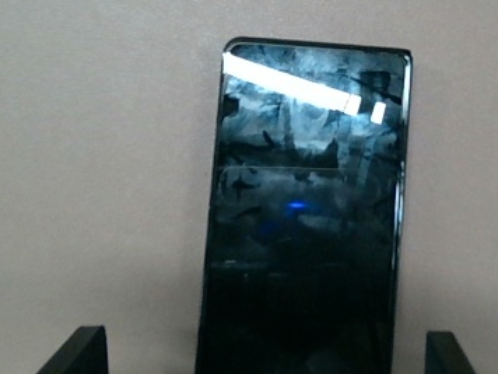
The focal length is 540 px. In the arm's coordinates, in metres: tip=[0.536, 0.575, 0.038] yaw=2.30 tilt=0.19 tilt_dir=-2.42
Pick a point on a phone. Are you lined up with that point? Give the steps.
Phone: at (304, 257)
Where the gripper would land: (275, 321)
Offset right in the picture ≈ 0.011 m
Offset up in the picture ≈ 0.023 m
Picture right, in the arm's axes = (cos(yaw), sin(yaw)) = (cos(2.30), sin(2.30)) = (-0.666, 0.746)
Picture up, in the arm's axes = (-sin(yaw), cos(yaw)) = (-0.746, -0.666)
Move = offset right * picture right + offset up * picture up = 0.011 * (-0.666, 0.746) + 0.023 * (-0.746, -0.666) = (-0.024, -0.007) m
Goal = tip + move = (0.536, 0.575) + (-0.024, -0.007) = (0.512, 0.568) m
Length of the move = sqrt((-0.024)^2 + (-0.007)^2) = 0.025 m
Lined up (within 0.02 m)? 0.025 >= 0.02, so no
